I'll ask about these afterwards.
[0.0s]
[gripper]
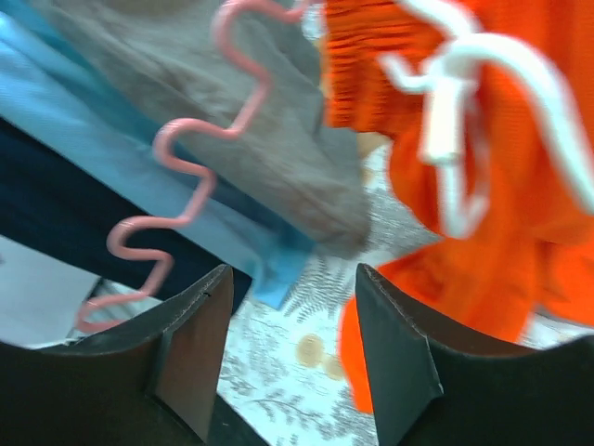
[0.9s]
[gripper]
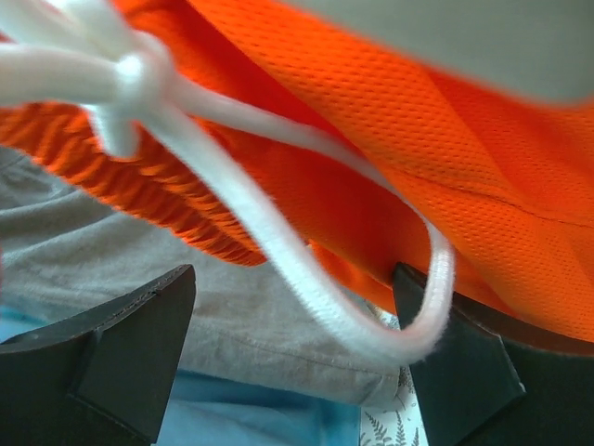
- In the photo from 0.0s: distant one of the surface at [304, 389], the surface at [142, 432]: the surface at [304, 389]
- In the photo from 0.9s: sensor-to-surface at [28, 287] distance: 243 mm
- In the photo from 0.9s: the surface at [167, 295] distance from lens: 117 mm
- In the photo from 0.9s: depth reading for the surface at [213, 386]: 351 mm
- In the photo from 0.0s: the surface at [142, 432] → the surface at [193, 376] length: 25 mm
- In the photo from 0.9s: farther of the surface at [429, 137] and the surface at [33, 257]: the surface at [33, 257]
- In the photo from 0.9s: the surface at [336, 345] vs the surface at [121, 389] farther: the surface at [336, 345]
